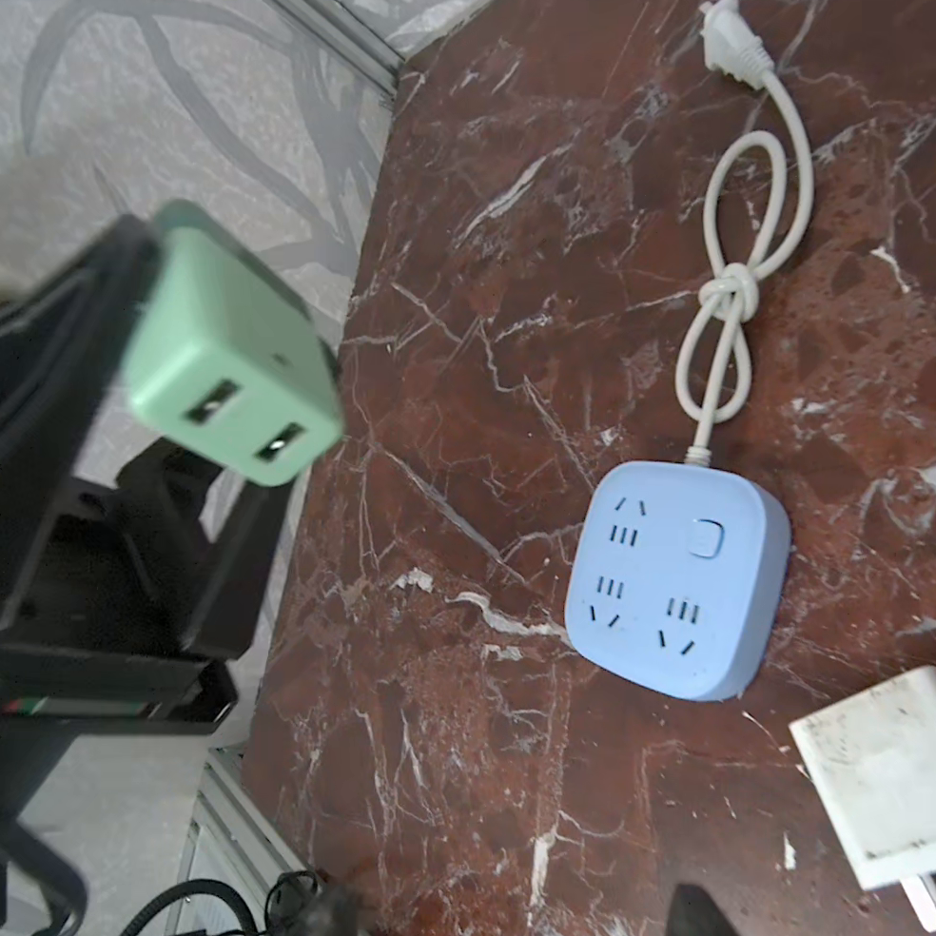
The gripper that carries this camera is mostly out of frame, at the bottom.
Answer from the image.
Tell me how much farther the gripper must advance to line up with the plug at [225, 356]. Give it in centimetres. The plug at [225, 356] is 6.3 centimetres ahead.
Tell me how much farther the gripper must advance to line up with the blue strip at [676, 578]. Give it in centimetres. The blue strip at [676, 578] is 19.3 centimetres ahead.
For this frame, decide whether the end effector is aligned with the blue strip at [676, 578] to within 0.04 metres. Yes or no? No.
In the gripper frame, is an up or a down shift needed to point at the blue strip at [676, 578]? The gripper should go down.
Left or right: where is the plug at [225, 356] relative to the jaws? Easy: left.
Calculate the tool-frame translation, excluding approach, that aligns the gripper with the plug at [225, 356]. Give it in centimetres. It's 5.1 centimetres to the left and 6.3 centimetres up.
